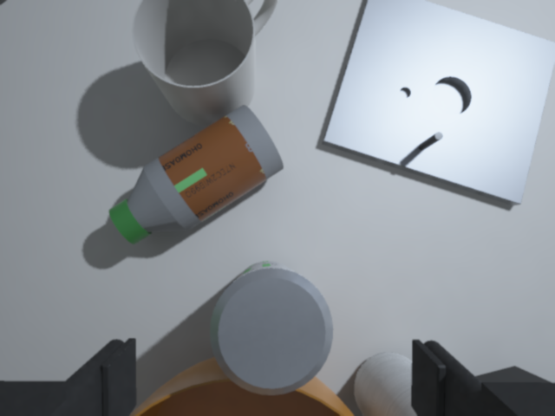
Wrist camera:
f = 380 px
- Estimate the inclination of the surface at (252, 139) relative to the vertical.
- 81°.
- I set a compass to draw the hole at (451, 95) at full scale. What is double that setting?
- 3.3 centimeters.
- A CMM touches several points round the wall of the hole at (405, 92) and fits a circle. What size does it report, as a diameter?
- 0.9 centimeters.
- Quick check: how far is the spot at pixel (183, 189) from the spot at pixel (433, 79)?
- 21.8 centimeters.
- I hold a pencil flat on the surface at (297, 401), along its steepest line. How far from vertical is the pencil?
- 90°.
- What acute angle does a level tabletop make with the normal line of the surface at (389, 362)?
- 0°.
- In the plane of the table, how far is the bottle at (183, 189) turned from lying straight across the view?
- 34°.
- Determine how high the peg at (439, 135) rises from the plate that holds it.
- 2.9 centimeters.
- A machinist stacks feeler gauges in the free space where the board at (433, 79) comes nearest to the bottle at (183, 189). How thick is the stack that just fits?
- 4.2 centimeters.
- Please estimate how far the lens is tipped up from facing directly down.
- 7°.
